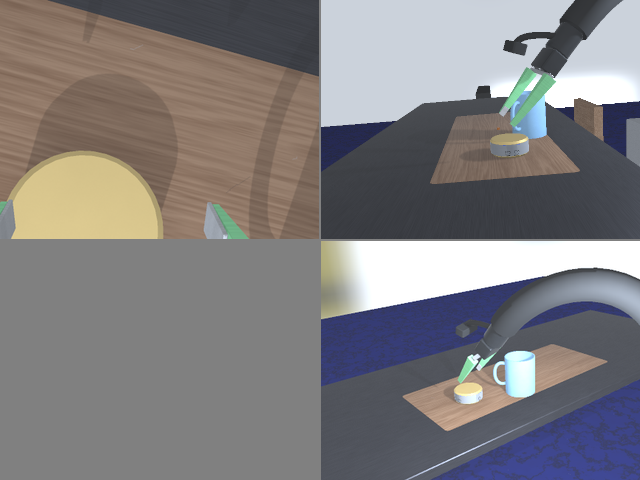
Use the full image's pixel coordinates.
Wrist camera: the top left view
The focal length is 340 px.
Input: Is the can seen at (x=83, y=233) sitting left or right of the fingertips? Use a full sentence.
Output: To center on the can seen at (x=83, y=233), the arm must translate left.
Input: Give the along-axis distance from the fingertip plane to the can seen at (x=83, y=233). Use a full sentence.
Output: Only counting the approach direction, the can seen at (x=83, y=233) is forward of the fingertip plane by 1.0 inches.
